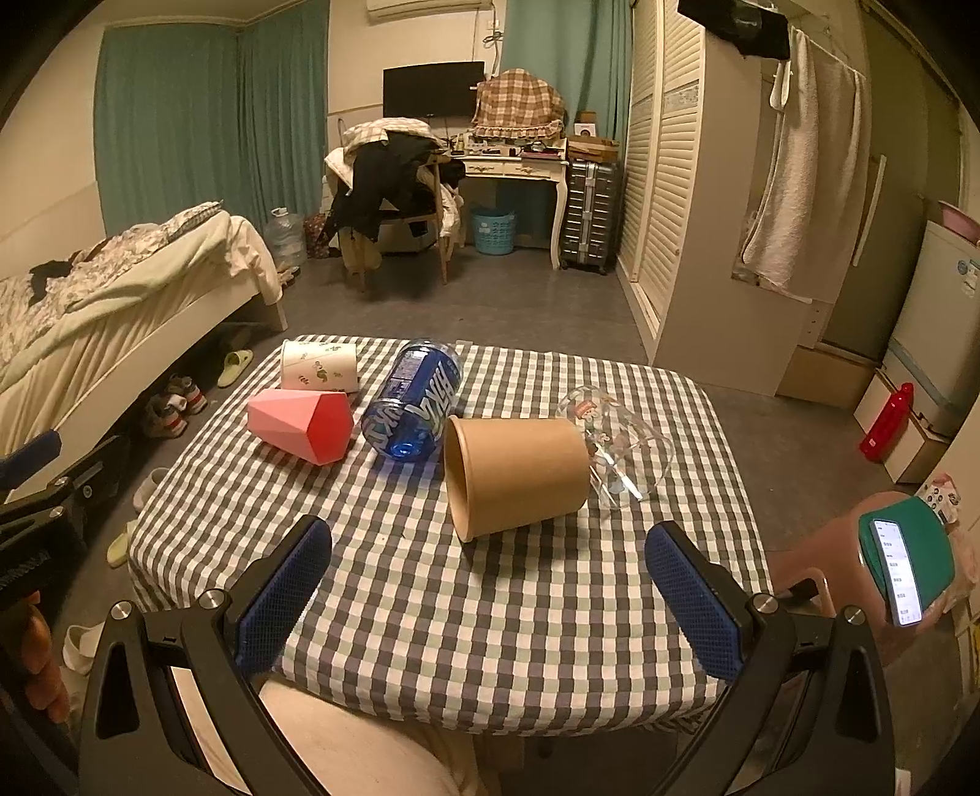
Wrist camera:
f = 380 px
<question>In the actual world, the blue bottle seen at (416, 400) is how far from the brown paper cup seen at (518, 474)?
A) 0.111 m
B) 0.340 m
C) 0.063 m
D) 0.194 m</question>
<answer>A) 0.111 m</answer>
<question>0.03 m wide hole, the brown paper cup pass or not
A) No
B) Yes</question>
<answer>A) No</answer>
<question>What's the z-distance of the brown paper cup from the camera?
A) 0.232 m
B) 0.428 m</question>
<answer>A) 0.232 m</answer>
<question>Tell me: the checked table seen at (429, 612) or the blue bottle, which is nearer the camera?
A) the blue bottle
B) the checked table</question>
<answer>B) the checked table</answer>
